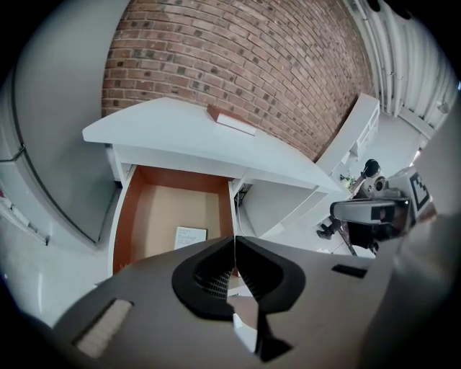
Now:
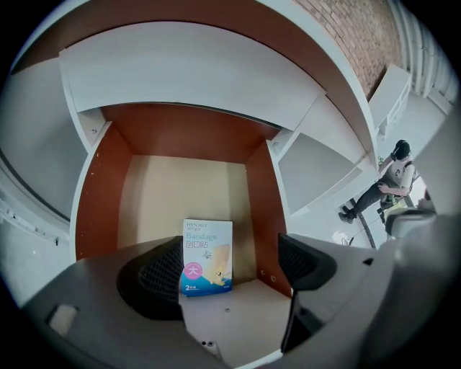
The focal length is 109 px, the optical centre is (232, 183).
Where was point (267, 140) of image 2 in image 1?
[229, 181]
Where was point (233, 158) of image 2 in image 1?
[209, 189]
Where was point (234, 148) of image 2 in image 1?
[210, 185]
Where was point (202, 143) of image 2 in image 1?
[190, 181]
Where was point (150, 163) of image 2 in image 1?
[156, 191]
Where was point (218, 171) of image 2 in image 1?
[200, 197]
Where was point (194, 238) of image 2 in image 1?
[182, 238]
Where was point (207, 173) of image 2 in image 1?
[193, 199]
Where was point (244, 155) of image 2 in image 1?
[216, 188]
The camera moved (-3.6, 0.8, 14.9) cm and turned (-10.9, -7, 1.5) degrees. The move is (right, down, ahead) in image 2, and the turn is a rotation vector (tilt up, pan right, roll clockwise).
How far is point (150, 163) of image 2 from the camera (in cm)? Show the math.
Match in image 1: (156, 191)
Lens distortion: too large to triangulate
Depth ≈ 20.2 cm
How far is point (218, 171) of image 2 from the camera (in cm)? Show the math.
Match in image 1: (200, 197)
Lens distortion: small
With the camera's turn undone = (200, 197) rotated by (10.9, 7, -1.5) degrees = (214, 177)
Shift in y = 177 - 171 = 6 px, too small to triangulate
Depth ≈ 25.3 cm
